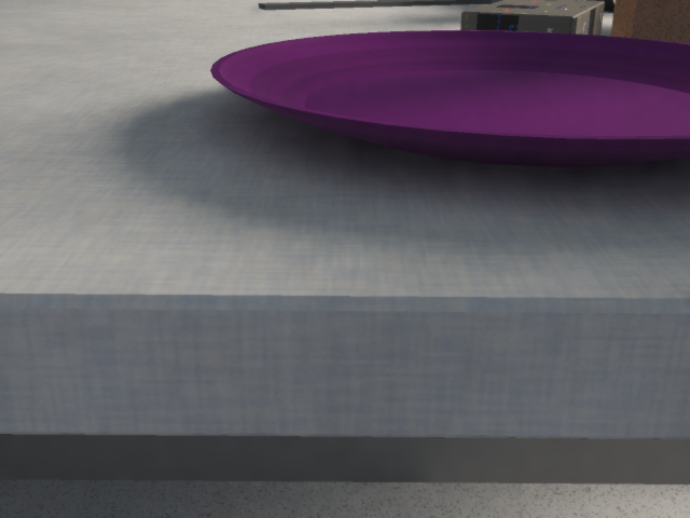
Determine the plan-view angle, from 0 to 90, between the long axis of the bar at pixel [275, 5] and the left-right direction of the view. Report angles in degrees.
22 deg
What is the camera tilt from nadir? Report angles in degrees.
67 deg
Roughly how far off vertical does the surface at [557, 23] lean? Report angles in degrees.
2 deg
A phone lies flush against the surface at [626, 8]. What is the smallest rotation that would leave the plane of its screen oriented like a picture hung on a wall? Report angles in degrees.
0 deg
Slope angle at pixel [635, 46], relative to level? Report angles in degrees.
31 deg
